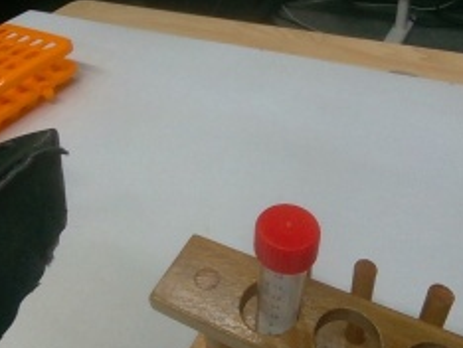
Can you estimate how wide the red cap actually is? Answer: about 1.9 cm
How far would I have to move to get from the red cap @ x=285, y=246 to the orange rack @ x=18, y=68 in a straight line? Answer: about 37.1 cm
Between the orange rack and the red cap, which is at greater depth? Answer: the orange rack
